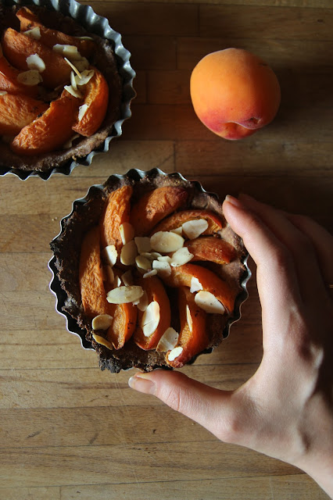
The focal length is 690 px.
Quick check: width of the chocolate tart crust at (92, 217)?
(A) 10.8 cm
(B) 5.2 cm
A
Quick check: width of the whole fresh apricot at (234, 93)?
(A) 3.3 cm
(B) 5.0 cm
B
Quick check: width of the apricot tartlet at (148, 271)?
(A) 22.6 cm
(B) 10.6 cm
B
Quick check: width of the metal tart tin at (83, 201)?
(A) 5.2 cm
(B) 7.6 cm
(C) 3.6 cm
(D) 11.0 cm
D
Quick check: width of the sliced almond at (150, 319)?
0.9 cm
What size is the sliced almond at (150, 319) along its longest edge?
1.9 cm
